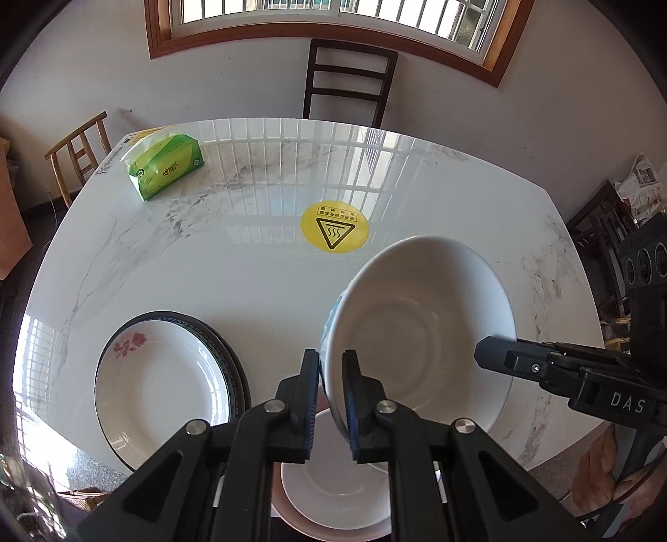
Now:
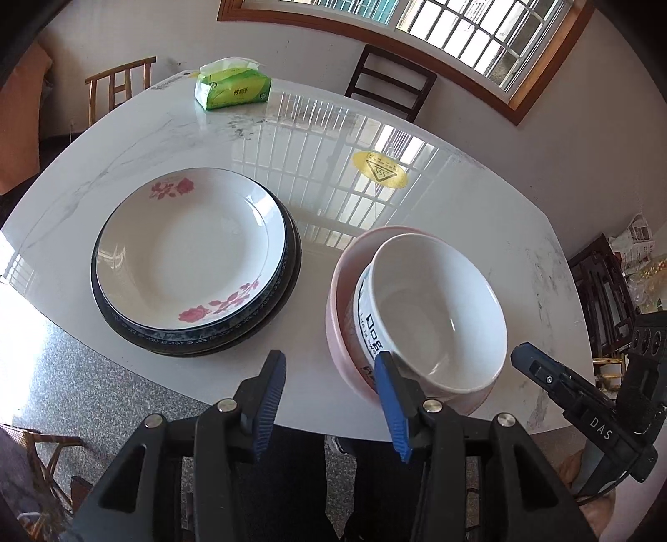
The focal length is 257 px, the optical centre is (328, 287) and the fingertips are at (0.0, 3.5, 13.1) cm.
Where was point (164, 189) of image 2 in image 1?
[123, 347]
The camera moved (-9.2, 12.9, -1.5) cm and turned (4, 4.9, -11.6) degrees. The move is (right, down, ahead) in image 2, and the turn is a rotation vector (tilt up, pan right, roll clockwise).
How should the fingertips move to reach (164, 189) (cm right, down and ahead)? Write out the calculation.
In image 1: (123, 347)
Lens distortion: too large to triangulate
Estimated depth ≈ 20.4 cm
Right of the camera ≈ -16.5 cm
Down from the camera ≈ -9.8 cm
Offset = (right, down, depth) - fingertips = (-16.5, -9.8, 20.4) - (0.0, 3.5, 13.1) = (-16.5, -13.3, 7.3) cm
Between the fingers? no
